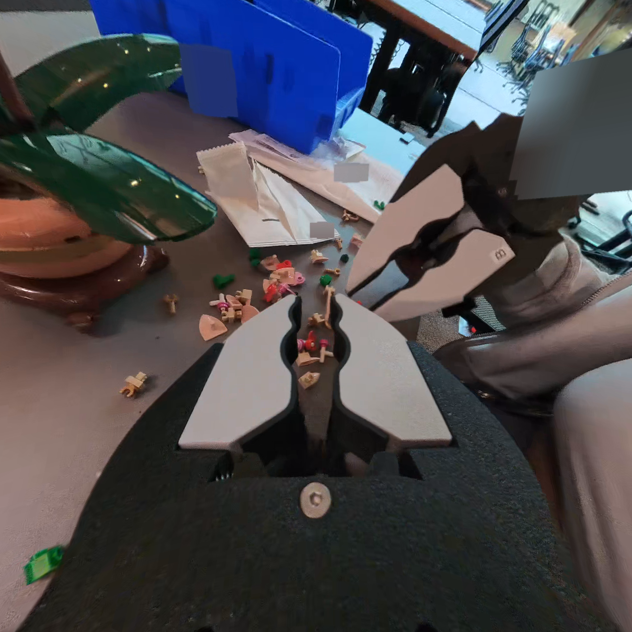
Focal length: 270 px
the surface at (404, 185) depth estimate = 6 in
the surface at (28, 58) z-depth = 11 in
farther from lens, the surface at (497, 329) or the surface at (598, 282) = the surface at (497, 329)
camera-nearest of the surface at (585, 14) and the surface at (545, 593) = the surface at (545, 593)
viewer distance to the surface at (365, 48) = 15 in
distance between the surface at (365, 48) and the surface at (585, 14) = 261 in
